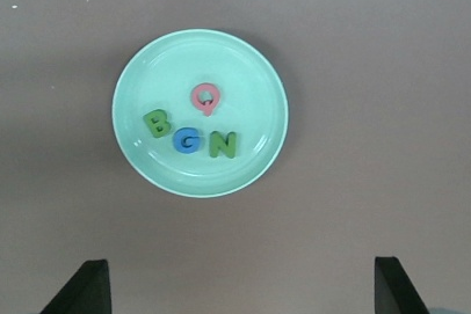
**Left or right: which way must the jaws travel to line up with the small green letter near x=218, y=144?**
left

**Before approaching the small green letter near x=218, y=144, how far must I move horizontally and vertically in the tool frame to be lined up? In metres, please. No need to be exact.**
0.05 to the left, 0.03 down

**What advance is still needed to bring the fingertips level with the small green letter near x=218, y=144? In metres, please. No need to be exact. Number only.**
0.37

